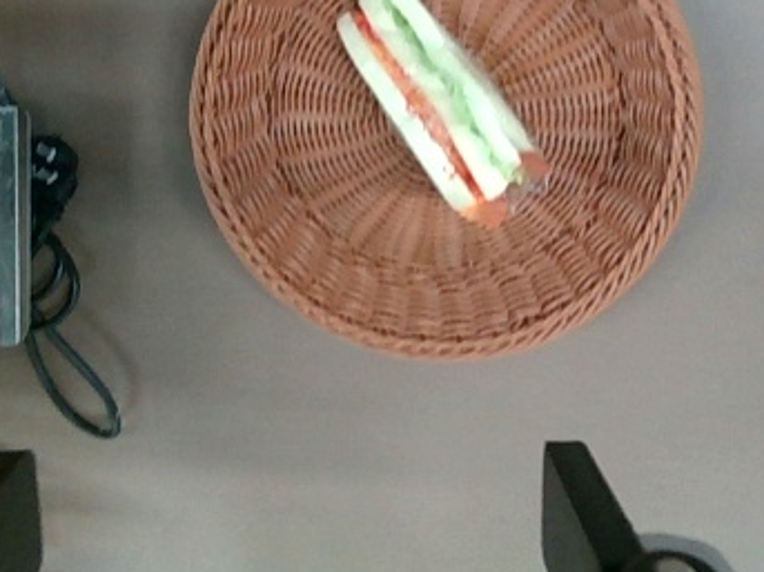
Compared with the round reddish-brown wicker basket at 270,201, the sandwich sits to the right in the photo.
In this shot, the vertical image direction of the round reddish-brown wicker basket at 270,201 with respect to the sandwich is down.
